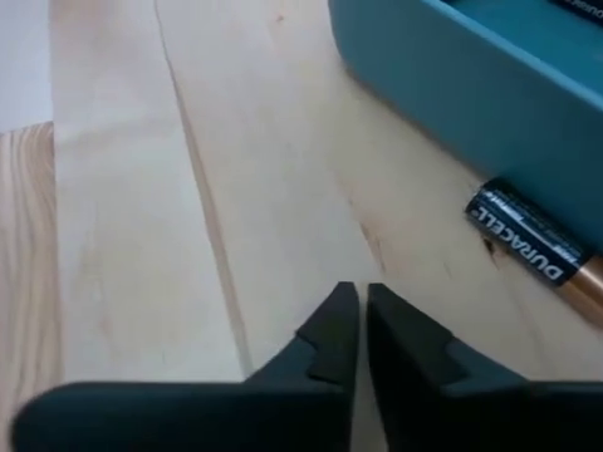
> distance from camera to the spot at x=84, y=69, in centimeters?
Depth: 16.0 cm.
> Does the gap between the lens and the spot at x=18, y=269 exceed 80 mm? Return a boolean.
True
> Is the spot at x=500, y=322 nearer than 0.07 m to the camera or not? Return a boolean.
False
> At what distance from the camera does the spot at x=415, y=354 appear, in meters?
About 0.065 m.
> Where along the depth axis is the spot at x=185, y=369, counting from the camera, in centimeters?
Somewhere near 10.4 cm.
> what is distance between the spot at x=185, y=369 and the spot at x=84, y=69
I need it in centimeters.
I'd say 12.4 cm.
